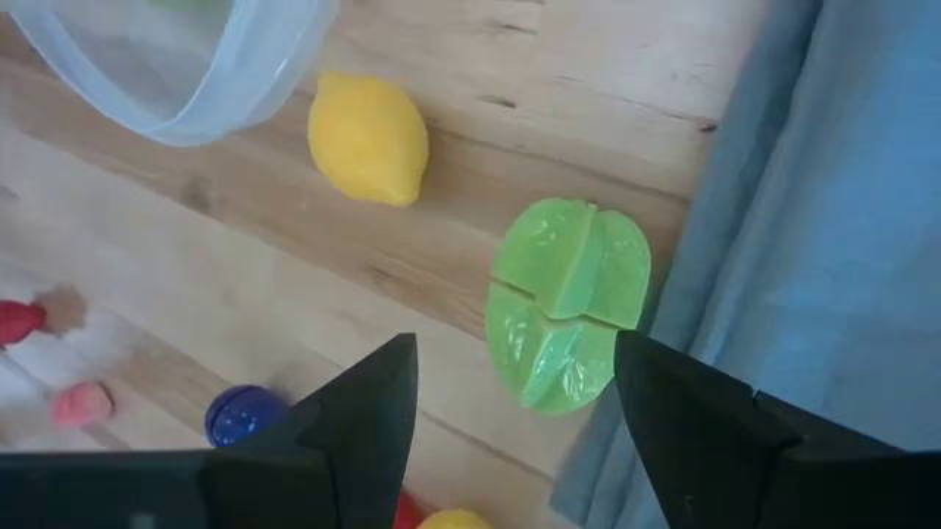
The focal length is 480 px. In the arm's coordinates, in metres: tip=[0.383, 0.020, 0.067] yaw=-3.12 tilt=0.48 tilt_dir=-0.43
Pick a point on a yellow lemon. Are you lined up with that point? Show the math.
Yellow lemon: at (369, 135)
Spot straight below the gripper: (561, 311)
Error right in the picture ≈ -0.071 m
Error up in the picture ≈ 0.055 m
Picture right, in the arm's axes = (cos(yaw), sin(yaw)) = (cos(-3.12), sin(-3.12)) = (-1.000, -0.022)
Picture up, in the arm's axes = (-sin(yaw), cos(yaw)) = (0.022, -1.000)
Move = error right × picture right + error up × picture up = -0.071 × (-1.000, -0.022) + 0.055 × (0.022, -1.000) = (0.072, -0.053) m
New position = tip + move = (0.383, 0.020) + (0.072, -0.053) = (0.455, -0.033) m
Distance to move = √(0.072² + (-0.053)²) = 0.089 m
Lined up (within 0.02 m)? 0.089 ≥ 0.02, so no
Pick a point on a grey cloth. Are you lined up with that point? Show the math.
Grey cloth: at (824, 265)
Spot straight below the gripper: (561, 311)
Error right in the picture ≈ 0.068 m
Error up in the picture ≈ 0.015 m
Picture right, in the arm's axes = (cos(yaw), sin(yaw)) = (cos(-3.12), sin(-3.12)) = (-1.000, -0.022)
Picture up, in the arm's axes = (-sin(yaw), cos(yaw)) = (0.022, -1.000)
Move = error right × picture right + error up × picture up = 0.068 × (-1.000, -0.022) + 0.015 × (0.022, -1.000) = (-0.068, -0.016) m
New position = tip + move = (0.383, 0.020) + (-0.068, -0.016) = (0.315, 0.004) m
Distance to move = √((-0.068)² + (-0.016)²) = 0.070 m
Lined up (within 0.02 m)? 0.070 ≥ 0.02, so no
